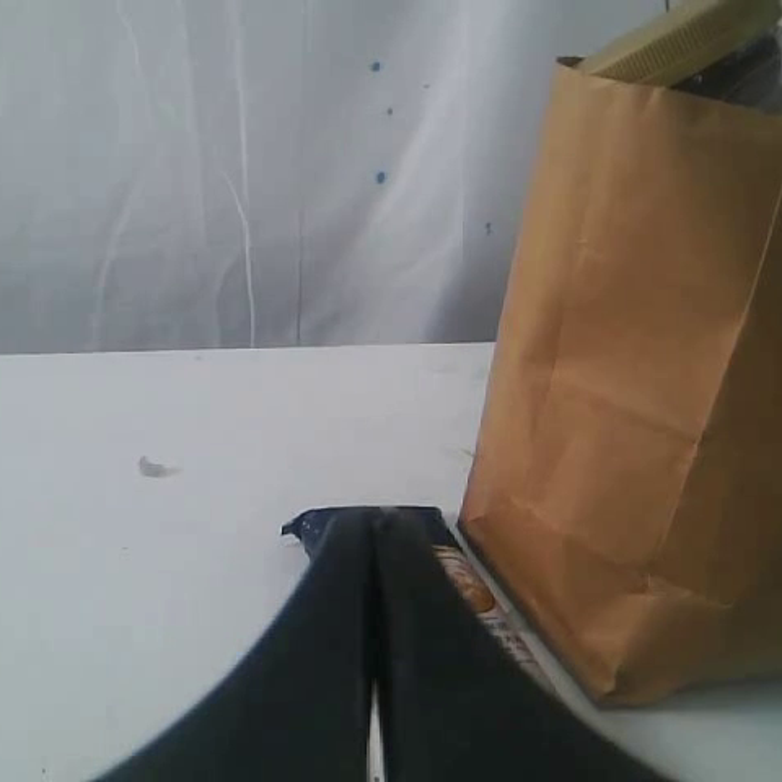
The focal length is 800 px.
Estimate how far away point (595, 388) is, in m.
0.35
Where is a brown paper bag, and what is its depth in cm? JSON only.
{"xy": [676, 500], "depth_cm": 33.2}
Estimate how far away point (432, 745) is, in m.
0.06
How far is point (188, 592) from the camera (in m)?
0.43
